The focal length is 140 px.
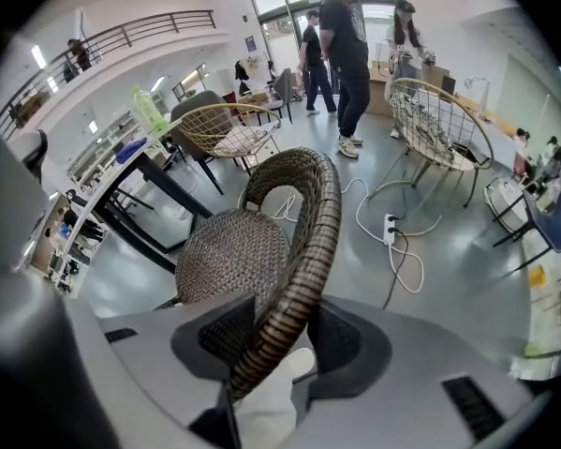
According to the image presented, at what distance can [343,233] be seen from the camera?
806 mm

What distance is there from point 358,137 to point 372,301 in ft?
5.20

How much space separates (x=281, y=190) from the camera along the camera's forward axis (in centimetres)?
111.4

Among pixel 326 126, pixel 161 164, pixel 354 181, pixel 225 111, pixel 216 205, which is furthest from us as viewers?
pixel 161 164

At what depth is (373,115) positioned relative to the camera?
5.370ft

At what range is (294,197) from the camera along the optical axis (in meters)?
1.02

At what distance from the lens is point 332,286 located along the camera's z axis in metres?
0.67

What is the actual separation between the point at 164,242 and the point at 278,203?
1.20 metres

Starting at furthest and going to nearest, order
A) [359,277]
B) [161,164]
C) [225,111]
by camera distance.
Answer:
1. [161,164]
2. [225,111]
3. [359,277]

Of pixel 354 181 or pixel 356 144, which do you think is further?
pixel 356 144

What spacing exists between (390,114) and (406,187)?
1.81 m

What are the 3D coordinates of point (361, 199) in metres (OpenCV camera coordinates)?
(0.562, -0.176, 0.898)

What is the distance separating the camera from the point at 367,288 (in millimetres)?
616

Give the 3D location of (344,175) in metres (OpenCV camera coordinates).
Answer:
(0.519, -0.397, 1.058)

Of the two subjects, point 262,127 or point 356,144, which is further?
point 356,144

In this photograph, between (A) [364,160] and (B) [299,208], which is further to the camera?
(A) [364,160]

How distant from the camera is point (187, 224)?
1194 millimetres

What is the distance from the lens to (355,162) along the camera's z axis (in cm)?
111.8

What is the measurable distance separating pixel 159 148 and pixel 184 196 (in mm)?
3198

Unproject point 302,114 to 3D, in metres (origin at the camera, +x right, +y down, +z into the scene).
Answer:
(0.385, -1.962, 2.132)

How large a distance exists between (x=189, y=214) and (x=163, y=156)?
231.5 cm

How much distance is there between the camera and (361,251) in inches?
28.46

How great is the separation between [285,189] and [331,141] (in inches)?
35.89
